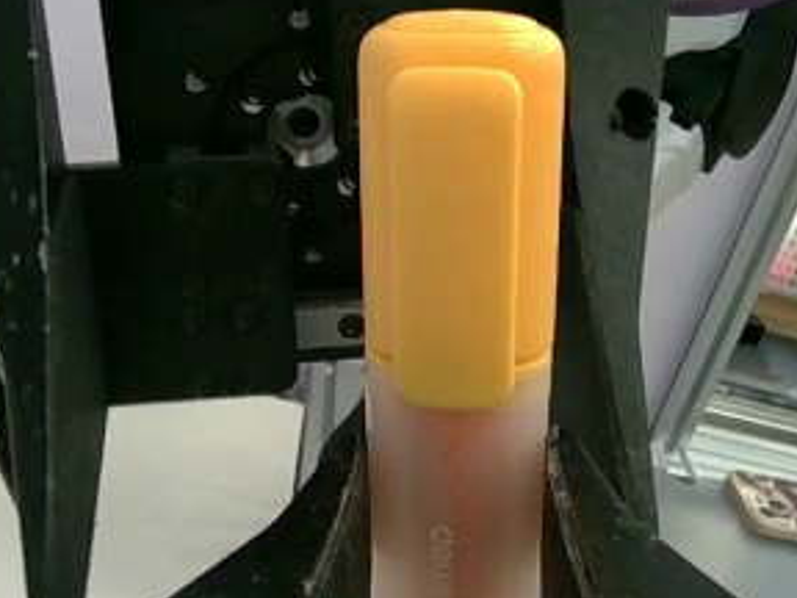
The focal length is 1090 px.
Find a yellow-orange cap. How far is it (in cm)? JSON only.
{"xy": [463, 84], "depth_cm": 11.9}
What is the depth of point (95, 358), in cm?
20.4
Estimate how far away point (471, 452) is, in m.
0.134
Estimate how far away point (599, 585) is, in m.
0.093
